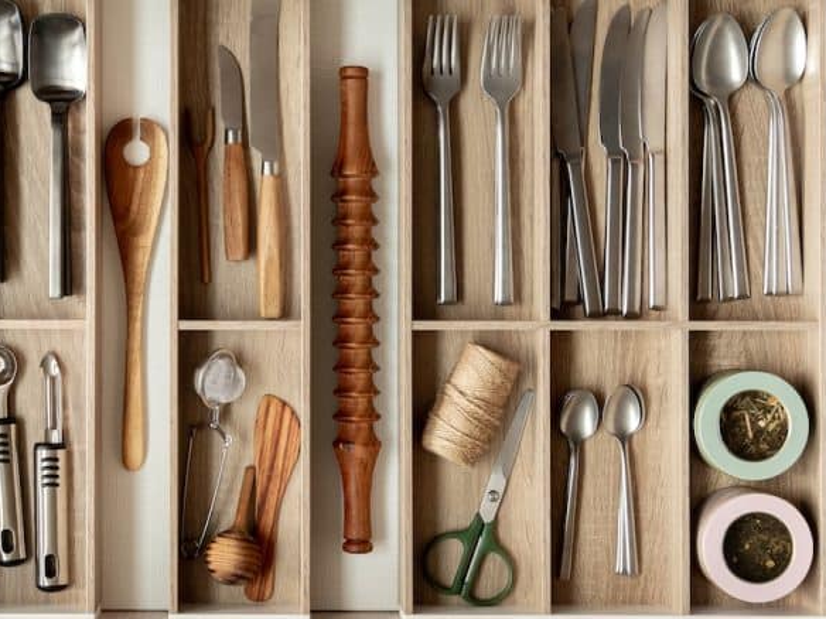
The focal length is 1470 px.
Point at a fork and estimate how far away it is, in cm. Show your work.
Location: (441, 95)
Edge pixels: (441, 17), (449, 303)
Apparent size = sqrt((449 - 441)^2 + (303 - 17)^2) = 286 px
Actual size: about 20.2 cm
Depth = focal length * actual size / apparent size = 1470 * 20.2 / 286 = 103.8 cm
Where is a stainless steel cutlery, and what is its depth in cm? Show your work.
Location: (502, 93)
Edge pixels: (502, 16), (502, 304)
Apparent size = 304 - 16 = 288 px
Actual size: about 20.4 cm
Depth = focal length * actual size / apparent size = 1470 * 20.4 / 288 = 104.1 cm
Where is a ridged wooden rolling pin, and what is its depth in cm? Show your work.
Location: (354, 311)
Edge pixels: (354, 67), (357, 551)
Apparent size = sqrt((357 - 354)^2 + (551 - 67)^2) = 484 px
Actual size: about 33.9 cm
Depth = focal length * actual size / apparent size = 1470 * 33.9 / 484 = 103.0 cm
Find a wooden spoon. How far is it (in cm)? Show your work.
Location: (136, 252)
Edge pixels: (133, 468), (136, 119)
Apparent size = sqrt((136 - 133)^2 + (468 - 119)^2) = 349 px
Actual size: about 25.0 cm
Depth = focal length * actual size / apparent size = 1470 * 25.0 / 349 = 105.3 cm
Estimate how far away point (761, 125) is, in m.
1.06
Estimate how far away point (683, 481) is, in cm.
102.8
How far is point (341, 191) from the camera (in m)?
1.03
